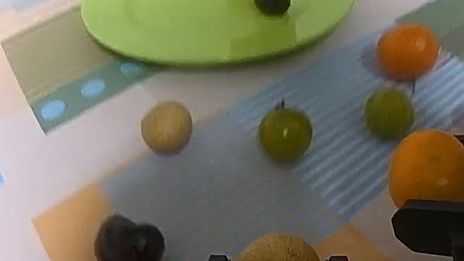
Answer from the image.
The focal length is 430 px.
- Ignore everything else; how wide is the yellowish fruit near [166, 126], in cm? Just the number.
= 2.7
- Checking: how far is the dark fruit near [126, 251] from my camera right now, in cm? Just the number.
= 17.0
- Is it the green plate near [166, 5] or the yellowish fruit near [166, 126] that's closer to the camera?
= yellowish fruit
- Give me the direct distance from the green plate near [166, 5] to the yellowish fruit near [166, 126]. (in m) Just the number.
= 0.158
